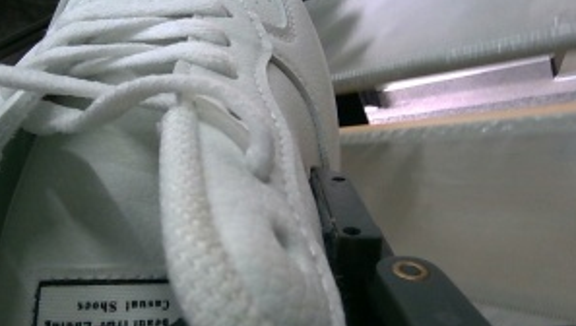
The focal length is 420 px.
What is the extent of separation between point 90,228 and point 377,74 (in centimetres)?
16.4

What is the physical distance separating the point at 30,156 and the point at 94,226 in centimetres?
2.5

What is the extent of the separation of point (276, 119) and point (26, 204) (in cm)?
6.1

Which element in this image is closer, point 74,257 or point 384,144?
point 74,257

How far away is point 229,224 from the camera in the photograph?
63 millimetres

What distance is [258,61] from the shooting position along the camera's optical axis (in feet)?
0.352

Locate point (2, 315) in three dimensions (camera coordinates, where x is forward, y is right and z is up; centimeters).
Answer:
(8.6, -6.2, -3.3)

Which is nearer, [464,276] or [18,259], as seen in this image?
[18,259]

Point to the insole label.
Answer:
(99,319)

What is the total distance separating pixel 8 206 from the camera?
0.094m

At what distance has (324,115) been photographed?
147 millimetres

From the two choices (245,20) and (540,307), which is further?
(540,307)

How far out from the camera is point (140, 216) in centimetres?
9.1

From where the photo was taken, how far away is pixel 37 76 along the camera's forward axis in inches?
3.47

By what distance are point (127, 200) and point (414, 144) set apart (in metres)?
0.459

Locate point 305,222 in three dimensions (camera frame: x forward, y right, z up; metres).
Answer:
(0.076, 0.003, -0.011)

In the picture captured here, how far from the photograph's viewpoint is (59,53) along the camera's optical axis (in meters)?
0.097

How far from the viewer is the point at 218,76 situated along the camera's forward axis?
9.4 centimetres
